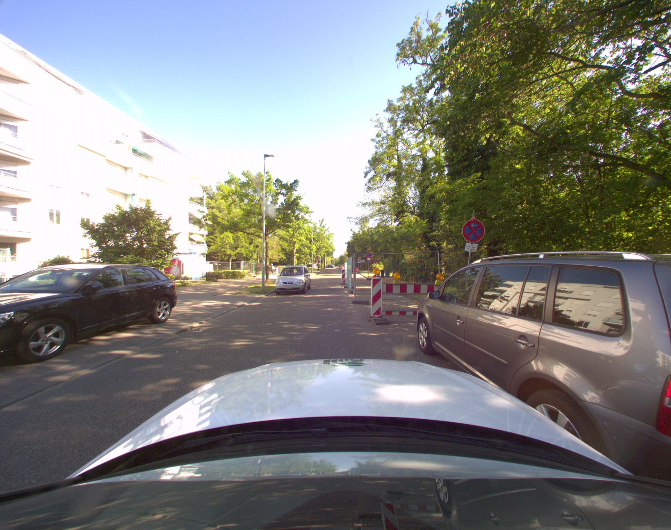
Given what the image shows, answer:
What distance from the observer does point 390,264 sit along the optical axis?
21182mm

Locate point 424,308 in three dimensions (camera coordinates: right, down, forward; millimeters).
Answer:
(1467, 780, 4365)

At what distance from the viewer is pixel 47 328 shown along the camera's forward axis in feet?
13.7

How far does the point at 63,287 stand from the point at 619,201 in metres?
12.0

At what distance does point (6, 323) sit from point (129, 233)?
1234cm

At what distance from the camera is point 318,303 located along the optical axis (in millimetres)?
10045

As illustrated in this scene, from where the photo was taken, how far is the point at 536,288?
2.14m

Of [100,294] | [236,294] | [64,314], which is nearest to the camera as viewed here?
[64,314]

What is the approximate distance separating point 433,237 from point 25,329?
15640 millimetres

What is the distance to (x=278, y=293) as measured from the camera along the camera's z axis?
577 inches

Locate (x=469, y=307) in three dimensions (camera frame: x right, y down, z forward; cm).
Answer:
(155, 52, 300)

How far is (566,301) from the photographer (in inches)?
72.3

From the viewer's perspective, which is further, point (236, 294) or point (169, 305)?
point (236, 294)

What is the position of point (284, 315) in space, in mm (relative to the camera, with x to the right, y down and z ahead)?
(-1735, 1610, 7820)

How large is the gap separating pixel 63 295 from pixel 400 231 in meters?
16.1

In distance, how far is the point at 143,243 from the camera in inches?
596

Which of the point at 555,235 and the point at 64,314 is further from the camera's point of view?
the point at 555,235

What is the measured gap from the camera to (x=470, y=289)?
305 cm

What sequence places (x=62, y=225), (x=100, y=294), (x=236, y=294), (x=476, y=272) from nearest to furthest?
(x=476, y=272), (x=100, y=294), (x=236, y=294), (x=62, y=225)

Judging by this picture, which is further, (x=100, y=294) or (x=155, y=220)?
(x=155, y=220)

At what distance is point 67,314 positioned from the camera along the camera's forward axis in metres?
4.60

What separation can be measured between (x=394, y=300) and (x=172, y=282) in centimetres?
816

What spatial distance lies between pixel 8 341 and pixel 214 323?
3.66 meters
